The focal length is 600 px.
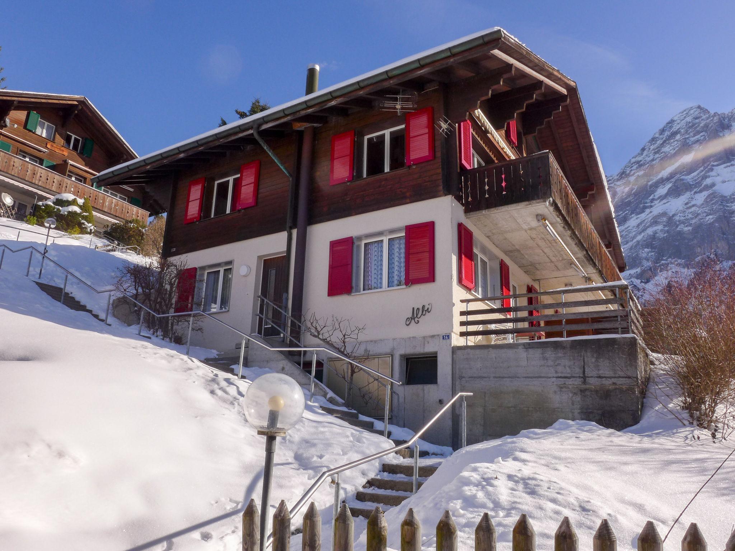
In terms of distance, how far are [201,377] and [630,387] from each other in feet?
20.0

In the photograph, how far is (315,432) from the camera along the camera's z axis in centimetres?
781

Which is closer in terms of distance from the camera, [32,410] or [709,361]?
[32,410]

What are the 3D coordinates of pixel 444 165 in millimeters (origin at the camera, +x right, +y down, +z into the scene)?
(1485, -2121, 11484)

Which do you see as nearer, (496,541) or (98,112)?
(496,541)

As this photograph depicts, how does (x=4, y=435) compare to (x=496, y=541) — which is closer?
(x=496, y=541)

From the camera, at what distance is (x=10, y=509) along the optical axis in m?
4.44

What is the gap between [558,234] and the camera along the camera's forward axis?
12.5 m

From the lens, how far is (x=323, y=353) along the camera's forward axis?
11.8 meters

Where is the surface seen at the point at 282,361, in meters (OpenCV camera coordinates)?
(-1.53, 1.55, 10.77)

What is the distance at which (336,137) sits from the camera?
1311 cm

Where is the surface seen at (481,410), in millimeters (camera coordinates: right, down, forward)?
(1833, 2174, 9609)

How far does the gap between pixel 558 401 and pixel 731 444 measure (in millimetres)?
2333

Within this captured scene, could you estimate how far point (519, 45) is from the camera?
1059cm

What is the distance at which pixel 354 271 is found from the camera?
1214 cm

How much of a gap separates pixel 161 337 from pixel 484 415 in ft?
23.7

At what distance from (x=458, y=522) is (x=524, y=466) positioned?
140 cm

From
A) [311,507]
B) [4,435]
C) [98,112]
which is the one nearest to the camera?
[311,507]

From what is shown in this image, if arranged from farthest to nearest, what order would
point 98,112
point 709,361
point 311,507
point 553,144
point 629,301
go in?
point 98,112 → point 553,144 → point 629,301 → point 709,361 → point 311,507

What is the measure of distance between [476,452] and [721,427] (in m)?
4.11

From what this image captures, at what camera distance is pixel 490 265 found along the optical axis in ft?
44.4

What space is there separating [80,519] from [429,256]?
7593 millimetres

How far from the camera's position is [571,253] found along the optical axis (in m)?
13.7
